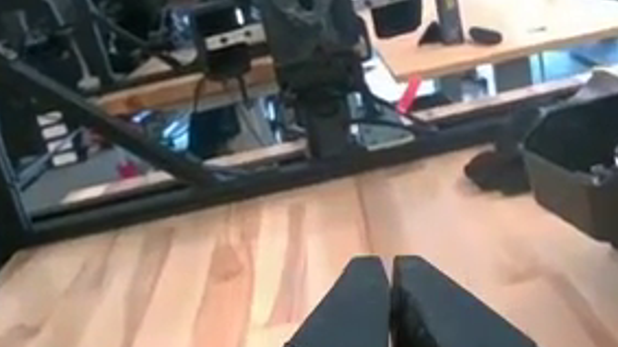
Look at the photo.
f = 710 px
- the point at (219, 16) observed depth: 60 cm
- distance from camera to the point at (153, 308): 57 cm
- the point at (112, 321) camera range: 57 cm
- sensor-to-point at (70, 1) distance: 239 cm
